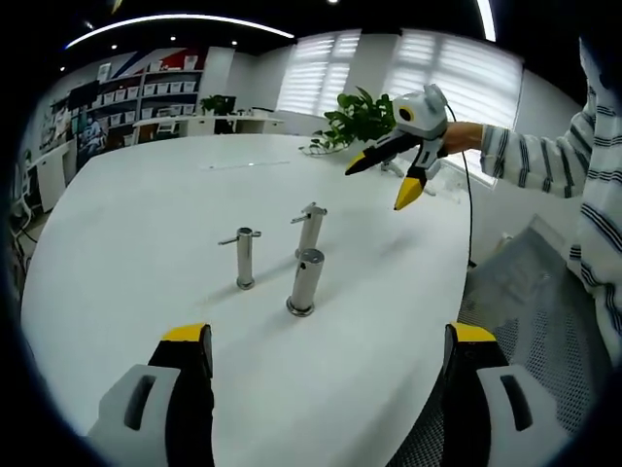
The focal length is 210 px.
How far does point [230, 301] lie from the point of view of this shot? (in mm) 174 mm.
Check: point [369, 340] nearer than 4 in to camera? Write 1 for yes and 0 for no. 0
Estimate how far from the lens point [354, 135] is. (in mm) 785 mm.
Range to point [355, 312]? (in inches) 7.9 in.
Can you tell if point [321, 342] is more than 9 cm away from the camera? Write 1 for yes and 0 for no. 1
